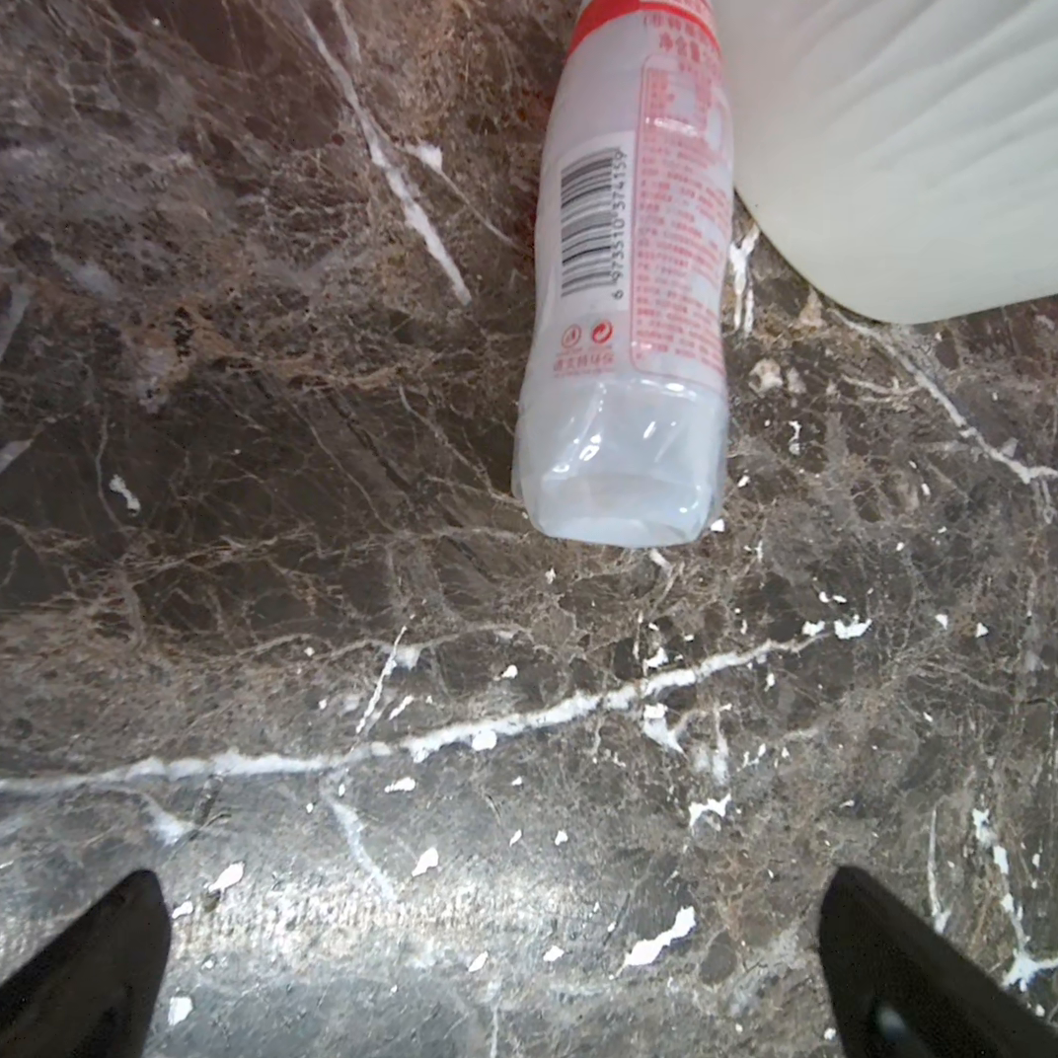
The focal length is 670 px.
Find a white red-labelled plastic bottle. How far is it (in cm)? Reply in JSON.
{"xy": [622, 390], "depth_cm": 15.7}
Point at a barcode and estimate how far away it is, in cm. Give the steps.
Pixel: (596, 177)
Edge pixels: (593, 152), (593, 287)
Span in the image = 287 - 152 = 135 px
True span ~ 3.5 cm
Depth = focal length * true span / span in the image = 670 * 3.5 / 135 = 17.4 cm
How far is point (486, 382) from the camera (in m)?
0.206
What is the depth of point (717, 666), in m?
0.239
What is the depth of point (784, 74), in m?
0.208
